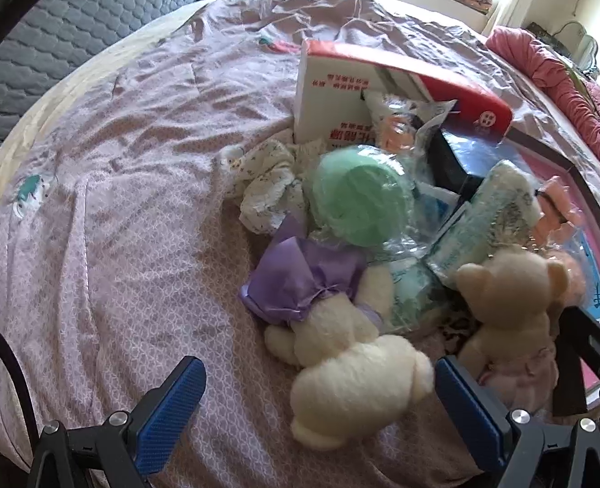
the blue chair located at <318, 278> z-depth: no blue chair in this image
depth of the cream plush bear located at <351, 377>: 95 mm
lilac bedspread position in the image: <120, 187>
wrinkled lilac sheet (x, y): <143, 187>
